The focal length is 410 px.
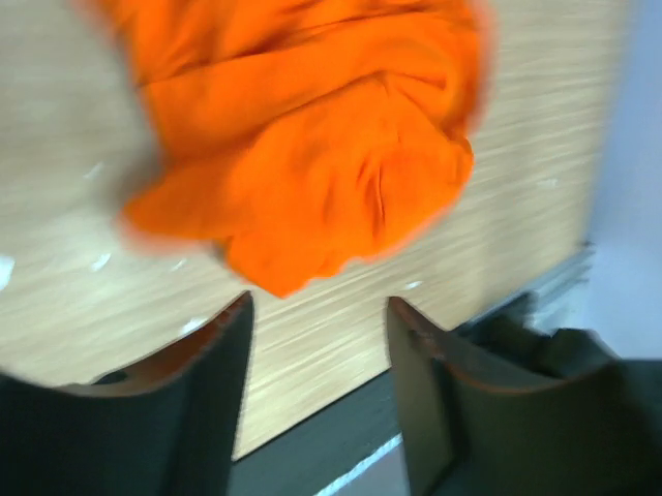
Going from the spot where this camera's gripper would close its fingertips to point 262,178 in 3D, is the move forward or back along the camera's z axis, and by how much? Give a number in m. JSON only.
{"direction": "forward", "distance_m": 0.081}

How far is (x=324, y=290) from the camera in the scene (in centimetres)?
35.8

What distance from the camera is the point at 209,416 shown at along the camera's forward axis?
9.2cm

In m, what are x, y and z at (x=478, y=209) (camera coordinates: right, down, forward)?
(0.169, -0.047, 0.468)

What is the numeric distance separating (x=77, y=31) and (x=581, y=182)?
2.182ft

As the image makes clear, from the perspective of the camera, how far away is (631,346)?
0.72 m

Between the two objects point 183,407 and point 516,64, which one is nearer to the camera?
point 183,407

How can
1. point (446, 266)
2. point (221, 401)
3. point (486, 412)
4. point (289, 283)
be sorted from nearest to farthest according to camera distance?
point (486, 412), point (221, 401), point (289, 283), point (446, 266)

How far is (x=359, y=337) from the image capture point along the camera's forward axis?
407 mm

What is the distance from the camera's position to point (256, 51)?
0.23m

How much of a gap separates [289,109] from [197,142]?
2.19 inches

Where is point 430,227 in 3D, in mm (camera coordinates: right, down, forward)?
(103, -23, 424)

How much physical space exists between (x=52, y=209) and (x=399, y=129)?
0.21 m

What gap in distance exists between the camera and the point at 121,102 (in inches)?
8.64

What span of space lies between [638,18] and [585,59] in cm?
14.7

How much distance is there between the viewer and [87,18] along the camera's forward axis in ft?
0.65

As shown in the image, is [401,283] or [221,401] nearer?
[221,401]

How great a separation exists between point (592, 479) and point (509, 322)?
0.56m

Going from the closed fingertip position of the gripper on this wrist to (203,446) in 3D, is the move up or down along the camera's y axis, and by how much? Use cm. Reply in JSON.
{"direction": "down", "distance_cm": 2.4}

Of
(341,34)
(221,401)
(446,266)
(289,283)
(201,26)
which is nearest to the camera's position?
(221,401)

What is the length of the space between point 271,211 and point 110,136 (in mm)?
97

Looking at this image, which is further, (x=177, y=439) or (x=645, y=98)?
(x=645, y=98)

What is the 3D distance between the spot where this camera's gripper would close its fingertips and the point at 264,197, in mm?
105

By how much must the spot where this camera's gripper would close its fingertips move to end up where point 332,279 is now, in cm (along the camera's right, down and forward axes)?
(0.4, 0.8, 21.0)

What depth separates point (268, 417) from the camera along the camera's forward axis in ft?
1.19

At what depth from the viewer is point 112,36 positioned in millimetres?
208

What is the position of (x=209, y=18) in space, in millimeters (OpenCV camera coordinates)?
(-66, -125, 217)
